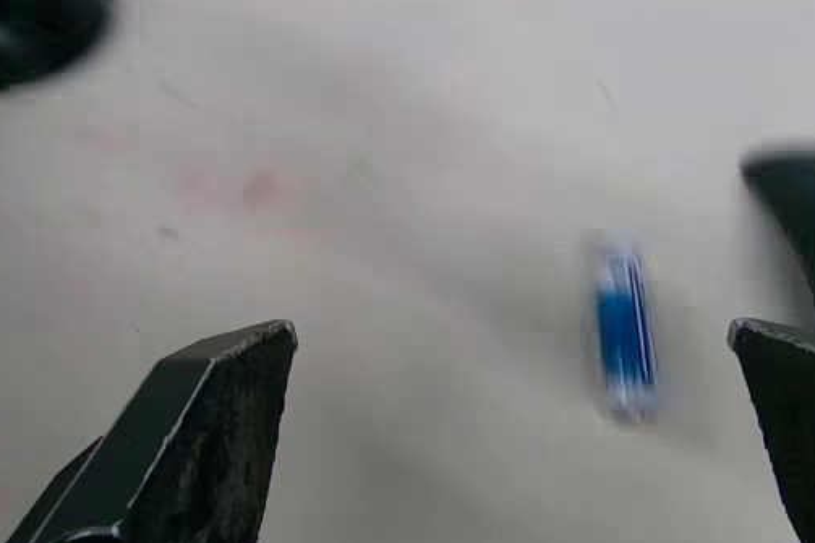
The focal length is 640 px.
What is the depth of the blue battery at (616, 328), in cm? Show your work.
True size ≈ 1.4 cm
Edges: (597, 331), (650, 325)
Apparent size = √((650 - 597)² + (331 - 325)²) = 53 px
Depth = focal length · true size / apparent size = 640 · 1.4 / 53 = 16.9 cm
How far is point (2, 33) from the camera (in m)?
0.19
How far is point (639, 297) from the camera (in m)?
0.17
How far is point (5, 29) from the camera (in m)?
0.19
